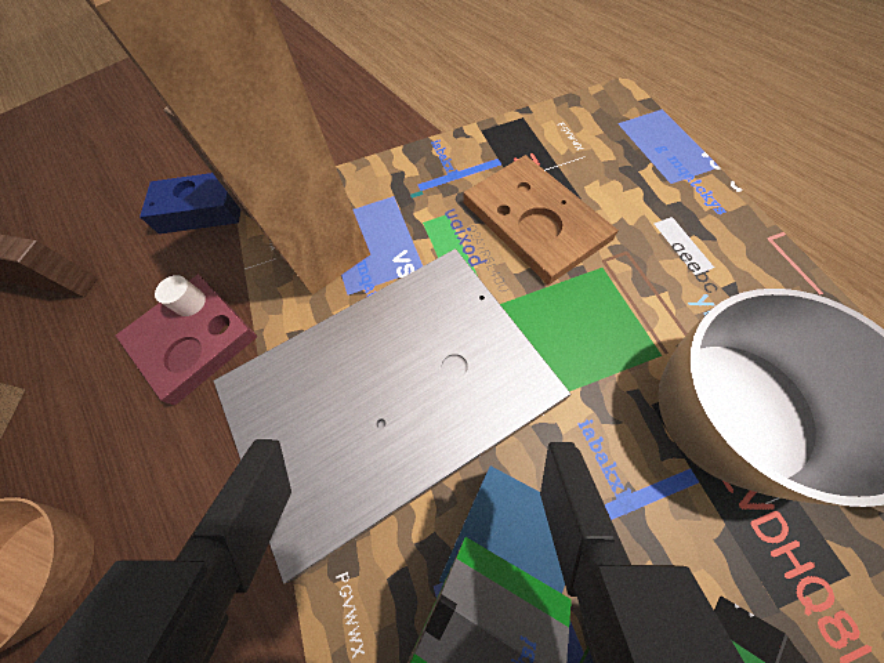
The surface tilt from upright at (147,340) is 90°.
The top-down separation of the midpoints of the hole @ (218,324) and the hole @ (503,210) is 242 millimetres.
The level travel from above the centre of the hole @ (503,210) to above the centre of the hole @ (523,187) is 31 millimetres.
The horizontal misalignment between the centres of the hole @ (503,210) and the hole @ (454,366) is 144 millimetres.
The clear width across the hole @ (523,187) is 11 millimetres.
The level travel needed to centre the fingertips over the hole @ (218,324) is 199 millimetres.
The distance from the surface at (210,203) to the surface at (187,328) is 116 millimetres.
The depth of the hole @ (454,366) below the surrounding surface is 3 millimetres.
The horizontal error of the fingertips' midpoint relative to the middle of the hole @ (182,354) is 206 millimetres.
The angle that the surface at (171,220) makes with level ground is 89°.
